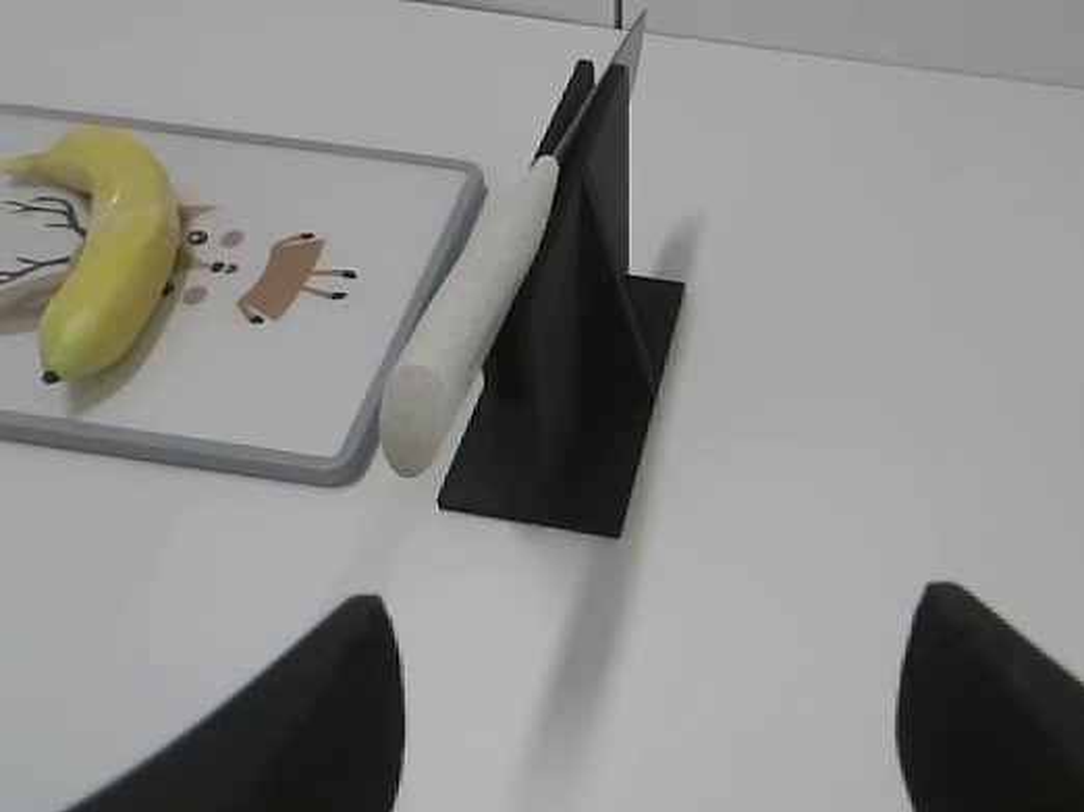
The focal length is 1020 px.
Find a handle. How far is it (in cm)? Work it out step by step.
Pixel: (462, 312)
Edge pixels: (434, 296), (500, 327)
Size in pixels = sqrt((500 - 434)^2 + (327 - 296)^2) = 73 px
Real size ≈ 2.1 cm
Distance from the camera = focal length * real size / size in pixels = 1020 * 2.1 / 73 = 29.3 cm
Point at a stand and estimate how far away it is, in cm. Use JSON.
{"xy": [572, 397], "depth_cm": 41.8}
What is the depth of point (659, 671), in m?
0.38
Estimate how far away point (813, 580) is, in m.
0.41
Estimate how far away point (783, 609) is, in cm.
39.7
